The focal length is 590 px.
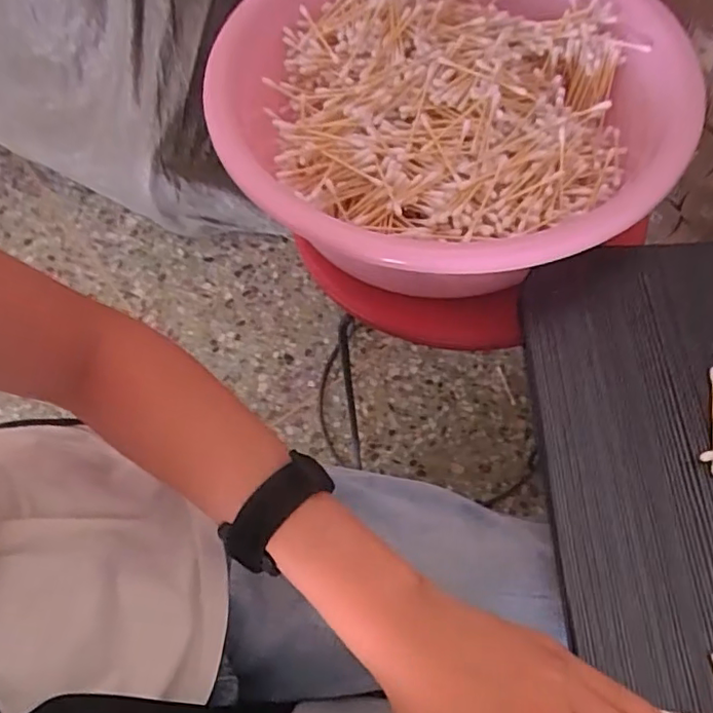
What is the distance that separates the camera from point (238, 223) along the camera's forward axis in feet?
3.38

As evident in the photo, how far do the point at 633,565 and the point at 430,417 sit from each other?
58.9 cm

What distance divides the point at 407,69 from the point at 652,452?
32.5cm

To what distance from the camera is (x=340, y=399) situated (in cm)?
90.8

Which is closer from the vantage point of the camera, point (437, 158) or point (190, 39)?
point (437, 158)

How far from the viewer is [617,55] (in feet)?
1.56

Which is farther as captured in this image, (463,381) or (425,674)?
(463,381)

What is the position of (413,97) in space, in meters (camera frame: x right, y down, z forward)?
(0.044, -0.194, 0.463)

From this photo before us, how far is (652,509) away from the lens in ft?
1.06

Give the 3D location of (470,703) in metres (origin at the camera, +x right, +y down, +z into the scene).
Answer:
(0.048, 0.147, 0.238)

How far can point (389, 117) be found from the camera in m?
0.46

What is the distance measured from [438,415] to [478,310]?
1.523 ft

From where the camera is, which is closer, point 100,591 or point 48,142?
point 100,591

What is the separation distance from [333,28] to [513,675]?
45.9cm

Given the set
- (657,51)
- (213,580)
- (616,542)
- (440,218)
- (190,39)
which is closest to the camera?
(616,542)

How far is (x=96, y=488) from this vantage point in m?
0.36

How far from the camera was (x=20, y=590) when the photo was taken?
0.30 m

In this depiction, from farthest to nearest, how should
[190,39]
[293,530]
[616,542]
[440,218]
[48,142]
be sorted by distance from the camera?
[48,142], [190,39], [440,218], [616,542], [293,530]

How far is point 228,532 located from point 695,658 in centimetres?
24.4

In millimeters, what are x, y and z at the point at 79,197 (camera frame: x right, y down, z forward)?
(-514, -291, 1145)

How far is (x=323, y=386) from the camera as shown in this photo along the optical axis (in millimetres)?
932

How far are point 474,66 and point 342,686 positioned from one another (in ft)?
1.47

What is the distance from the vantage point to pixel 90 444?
41.5 centimetres
